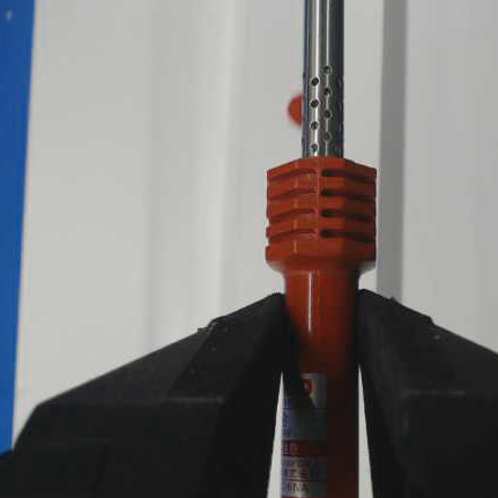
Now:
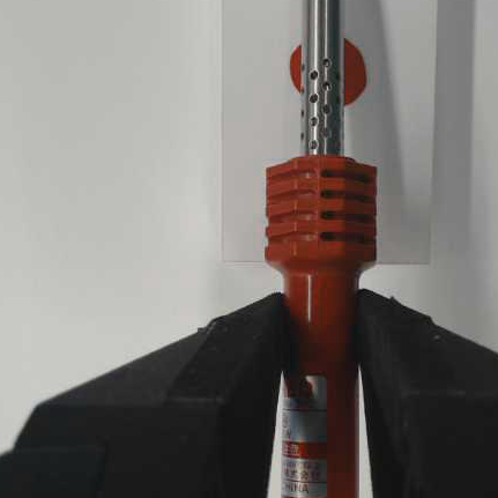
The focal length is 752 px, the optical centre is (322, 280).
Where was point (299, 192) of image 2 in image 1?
moved
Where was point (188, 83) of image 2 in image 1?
[224, 272]
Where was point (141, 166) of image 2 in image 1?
[188, 328]
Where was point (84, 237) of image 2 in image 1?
hidden
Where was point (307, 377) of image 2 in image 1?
moved
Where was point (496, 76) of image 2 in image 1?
[434, 274]
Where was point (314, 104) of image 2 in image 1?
moved
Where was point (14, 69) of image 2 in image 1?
[105, 259]
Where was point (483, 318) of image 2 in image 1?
hidden
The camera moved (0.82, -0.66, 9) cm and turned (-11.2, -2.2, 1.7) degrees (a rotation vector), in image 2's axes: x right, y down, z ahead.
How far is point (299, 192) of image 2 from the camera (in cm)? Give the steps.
Match in image 1: it moved, so can't triangulate
Depth: about 15.5 cm
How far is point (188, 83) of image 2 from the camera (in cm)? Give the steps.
Match in image 1: (224, 272)
Lens distortion: small
With the camera's turn undone = (224, 272) rotated by (11.2, 2.2, -1.7) degrees = (249, 126)
Parallax in x = 249 - 188 = 61 px
Pixels from centre = 249 - 322 = -73 px
Depth = (focal length * move right - pixels from centre * move ahead) / parallax = (752 * 0.82 - (-73) * 9) / 61 = (616.64 - (-657)) / 61 = 1273.64 / 61 = 20.9 cm
